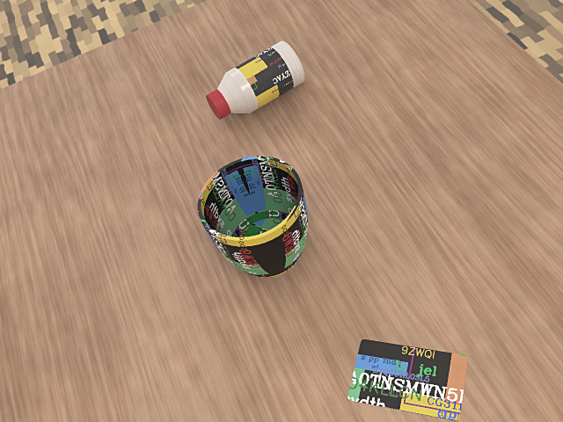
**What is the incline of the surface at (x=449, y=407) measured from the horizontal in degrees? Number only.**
0

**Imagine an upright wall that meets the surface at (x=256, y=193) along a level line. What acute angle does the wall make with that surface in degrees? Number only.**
10

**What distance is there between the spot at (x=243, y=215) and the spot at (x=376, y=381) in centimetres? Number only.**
20.2

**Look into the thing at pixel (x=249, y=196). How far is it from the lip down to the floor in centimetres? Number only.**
7.3

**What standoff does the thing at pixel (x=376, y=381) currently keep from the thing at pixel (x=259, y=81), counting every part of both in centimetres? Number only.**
29.3

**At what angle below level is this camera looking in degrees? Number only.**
50

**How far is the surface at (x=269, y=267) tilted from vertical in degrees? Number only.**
13

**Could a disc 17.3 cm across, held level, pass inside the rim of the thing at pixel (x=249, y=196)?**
no

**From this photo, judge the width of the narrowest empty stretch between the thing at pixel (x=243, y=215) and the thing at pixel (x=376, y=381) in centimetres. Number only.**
9.3

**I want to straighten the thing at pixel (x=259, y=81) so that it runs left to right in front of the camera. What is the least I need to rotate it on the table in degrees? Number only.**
32

